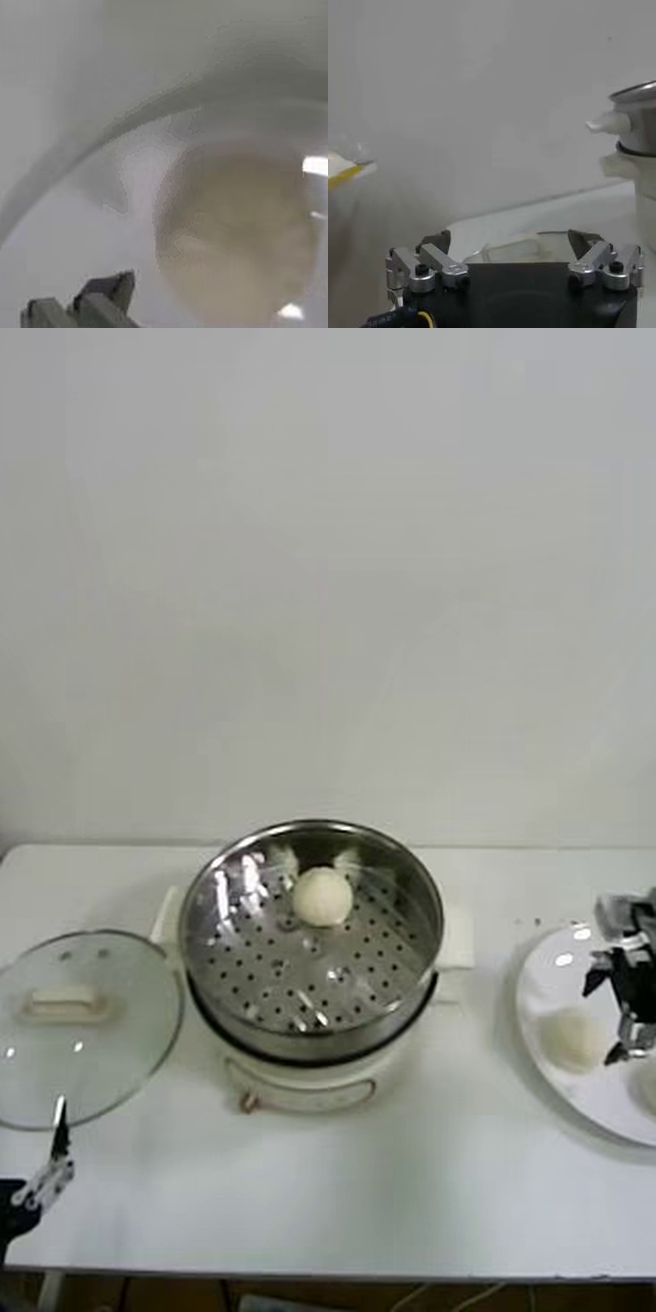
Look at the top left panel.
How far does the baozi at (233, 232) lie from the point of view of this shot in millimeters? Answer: The depth at the baozi at (233, 232) is 268 mm.
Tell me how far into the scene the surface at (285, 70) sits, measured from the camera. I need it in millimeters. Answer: In this image, the depth of the surface at (285, 70) is roughly 276 mm.
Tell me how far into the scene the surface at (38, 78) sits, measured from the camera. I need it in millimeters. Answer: The surface at (38, 78) appears at a camera distance of 284 mm.
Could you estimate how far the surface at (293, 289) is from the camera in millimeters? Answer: The range from the camera to the surface at (293, 289) is 266 mm.
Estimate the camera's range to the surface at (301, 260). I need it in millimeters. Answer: The surface at (301, 260) lies at roughly 266 mm from the camera.
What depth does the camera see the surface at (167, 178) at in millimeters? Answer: The surface at (167, 178) has a depth from the camera of 268 mm.
